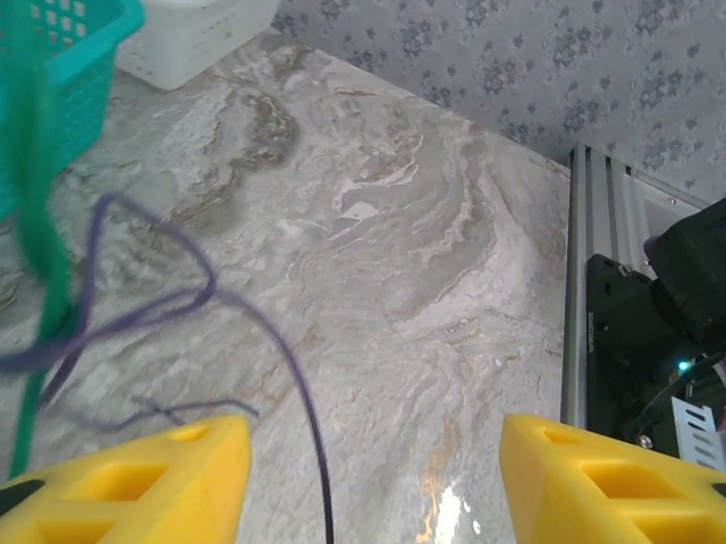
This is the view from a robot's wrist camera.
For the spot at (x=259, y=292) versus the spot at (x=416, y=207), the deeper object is the spot at (x=416, y=207).
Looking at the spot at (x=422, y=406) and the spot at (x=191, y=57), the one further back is the spot at (x=191, y=57).
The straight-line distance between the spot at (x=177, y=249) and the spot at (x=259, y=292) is 66 millimeters.
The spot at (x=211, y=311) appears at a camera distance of 296 millimeters.
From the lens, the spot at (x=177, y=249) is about 316 millimeters away.
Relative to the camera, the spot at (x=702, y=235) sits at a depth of 285 millimeters.
